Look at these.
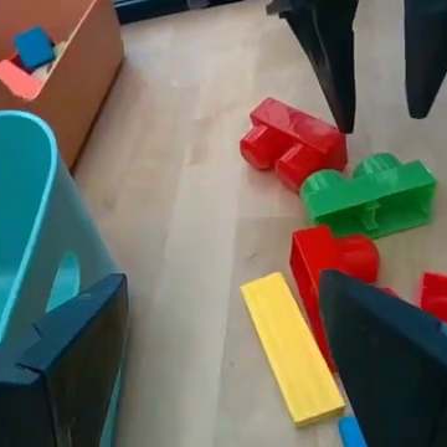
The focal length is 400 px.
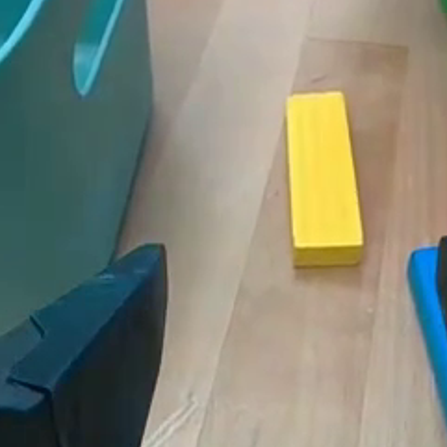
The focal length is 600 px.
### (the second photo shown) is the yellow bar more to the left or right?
right

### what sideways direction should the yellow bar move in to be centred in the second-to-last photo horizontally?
left

